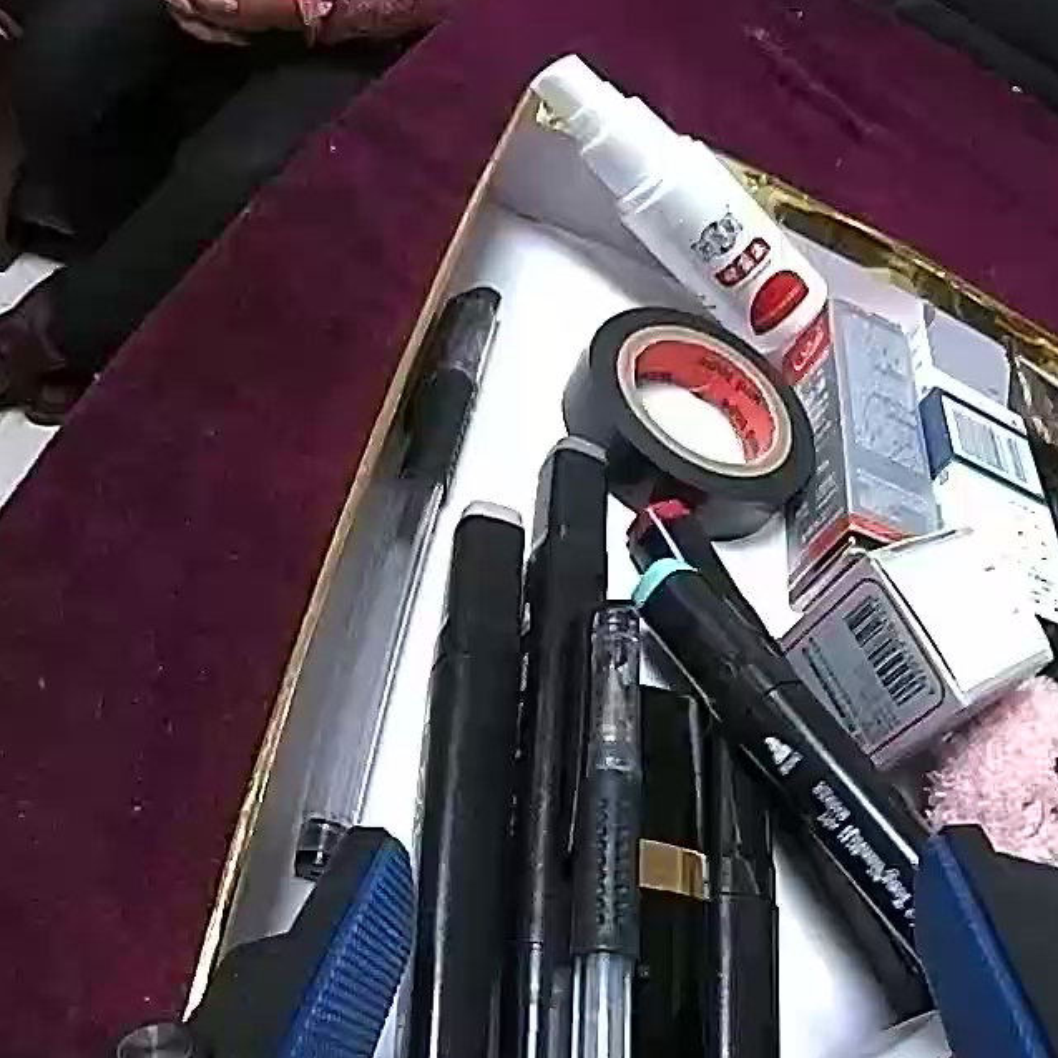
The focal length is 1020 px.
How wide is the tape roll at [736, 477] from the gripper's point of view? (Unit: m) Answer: approx. 0.058 m
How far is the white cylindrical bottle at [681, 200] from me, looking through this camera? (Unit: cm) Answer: approx. 24.1 cm
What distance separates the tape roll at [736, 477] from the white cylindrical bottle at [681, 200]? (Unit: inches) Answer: approx. 3.0 in
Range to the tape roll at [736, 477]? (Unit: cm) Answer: approx. 22.3 cm
